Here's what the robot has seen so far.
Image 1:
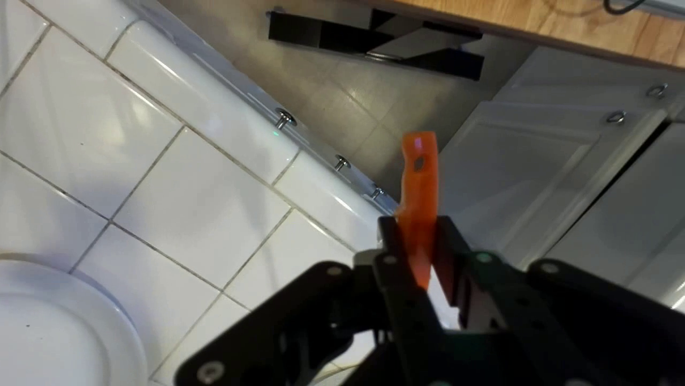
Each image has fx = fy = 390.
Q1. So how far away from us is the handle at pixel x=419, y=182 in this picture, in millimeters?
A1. 156

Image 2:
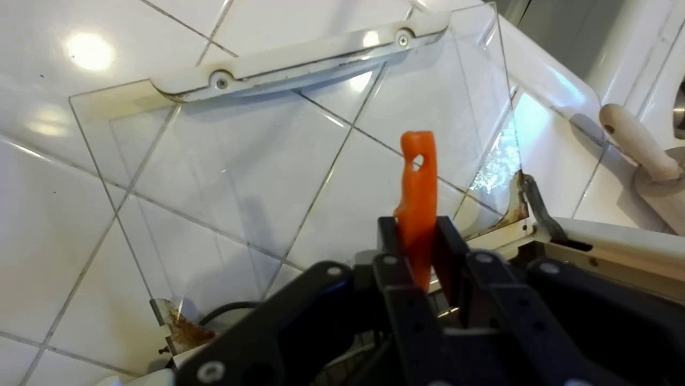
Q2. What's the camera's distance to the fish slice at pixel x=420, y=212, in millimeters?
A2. 159

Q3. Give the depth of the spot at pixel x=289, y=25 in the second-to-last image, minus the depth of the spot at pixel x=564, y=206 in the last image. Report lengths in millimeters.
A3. 734

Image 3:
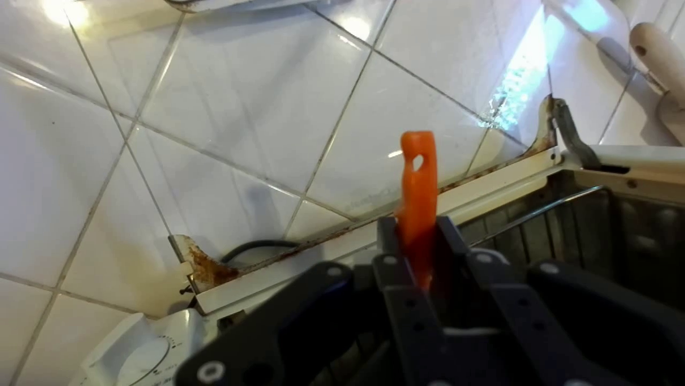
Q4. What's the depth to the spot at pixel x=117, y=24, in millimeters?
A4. 219

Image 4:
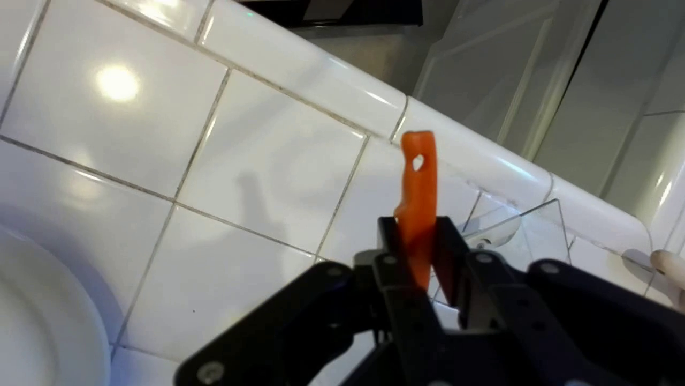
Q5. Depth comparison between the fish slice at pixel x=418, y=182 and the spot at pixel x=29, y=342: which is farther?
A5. spot at pixel x=29, y=342

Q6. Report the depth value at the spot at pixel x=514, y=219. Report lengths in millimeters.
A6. 303

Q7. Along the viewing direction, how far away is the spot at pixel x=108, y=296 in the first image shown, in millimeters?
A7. 342

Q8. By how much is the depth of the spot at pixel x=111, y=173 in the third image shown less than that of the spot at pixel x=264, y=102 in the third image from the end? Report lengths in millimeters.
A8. 40

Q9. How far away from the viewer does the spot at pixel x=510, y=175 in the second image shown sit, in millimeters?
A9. 334

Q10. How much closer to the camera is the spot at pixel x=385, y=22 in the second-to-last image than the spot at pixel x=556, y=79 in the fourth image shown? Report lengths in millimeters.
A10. 335

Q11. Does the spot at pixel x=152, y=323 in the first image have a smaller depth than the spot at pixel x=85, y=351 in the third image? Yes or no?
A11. No

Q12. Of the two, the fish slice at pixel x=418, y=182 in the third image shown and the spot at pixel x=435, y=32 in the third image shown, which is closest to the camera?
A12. fish slice at pixel x=418, y=182 in the third image shown

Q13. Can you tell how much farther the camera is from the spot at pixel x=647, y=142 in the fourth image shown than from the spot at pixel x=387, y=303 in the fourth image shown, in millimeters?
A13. 325

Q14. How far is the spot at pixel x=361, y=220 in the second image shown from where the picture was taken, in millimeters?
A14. 297

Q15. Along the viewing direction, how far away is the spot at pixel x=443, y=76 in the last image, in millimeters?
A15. 1004

